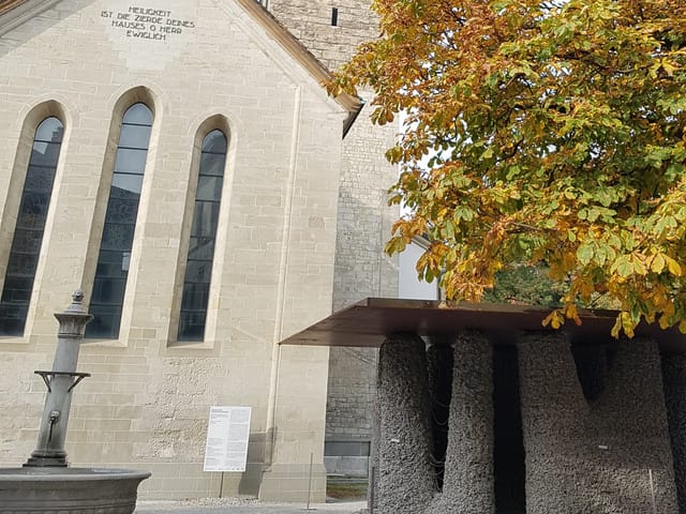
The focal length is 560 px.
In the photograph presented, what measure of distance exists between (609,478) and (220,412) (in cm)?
696

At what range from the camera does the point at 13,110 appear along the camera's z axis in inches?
483

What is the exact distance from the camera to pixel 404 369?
23.7 feet

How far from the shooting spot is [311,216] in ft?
41.6

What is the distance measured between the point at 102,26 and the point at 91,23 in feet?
0.78

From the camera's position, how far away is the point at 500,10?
18.2 ft

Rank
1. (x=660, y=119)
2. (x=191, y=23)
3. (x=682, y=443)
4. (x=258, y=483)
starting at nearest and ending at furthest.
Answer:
(x=660, y=119) < (x=682, y=443) < (x=258, y=483) < (x=191, y=23)

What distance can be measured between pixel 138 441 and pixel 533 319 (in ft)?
26.8

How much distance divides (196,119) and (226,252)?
3.29m

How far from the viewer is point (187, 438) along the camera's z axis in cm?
1112

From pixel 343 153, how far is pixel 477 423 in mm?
14807

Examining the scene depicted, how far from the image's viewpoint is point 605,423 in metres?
6.23

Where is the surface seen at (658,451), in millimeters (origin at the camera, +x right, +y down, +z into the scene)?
(3508, 2162, 6230)

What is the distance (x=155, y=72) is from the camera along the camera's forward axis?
42.7ft

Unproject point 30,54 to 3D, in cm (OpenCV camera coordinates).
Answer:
(-705, -458, 1265)

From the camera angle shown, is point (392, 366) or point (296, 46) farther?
point (296, 46)

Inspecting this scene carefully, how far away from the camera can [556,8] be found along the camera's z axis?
5.96 meters

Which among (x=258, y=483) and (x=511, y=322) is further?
(x=258, y=483)

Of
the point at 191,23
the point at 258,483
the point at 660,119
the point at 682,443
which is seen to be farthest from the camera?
the point at 191,23

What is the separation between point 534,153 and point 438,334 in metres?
2.69

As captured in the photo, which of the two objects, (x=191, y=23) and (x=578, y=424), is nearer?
(x=578, y=424)

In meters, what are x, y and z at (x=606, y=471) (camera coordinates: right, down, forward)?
(2.85, 2.33, 6.07)

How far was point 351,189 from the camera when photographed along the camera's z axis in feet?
64.0
